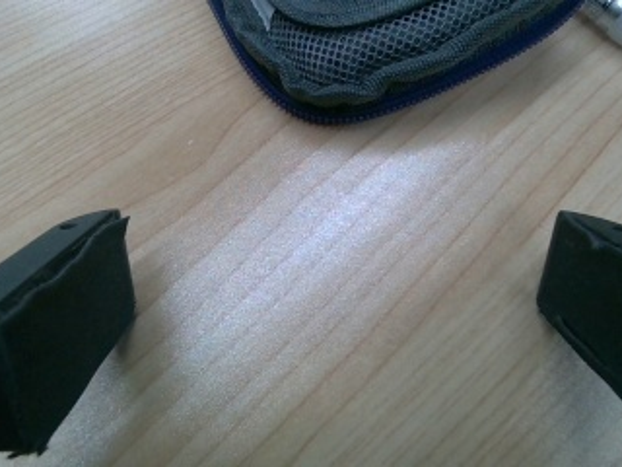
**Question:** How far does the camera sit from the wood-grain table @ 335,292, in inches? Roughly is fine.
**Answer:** About 4 in from the camera.

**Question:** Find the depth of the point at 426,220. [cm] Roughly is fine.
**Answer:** Close to 11 cm.

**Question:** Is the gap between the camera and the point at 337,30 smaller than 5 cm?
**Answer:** No.

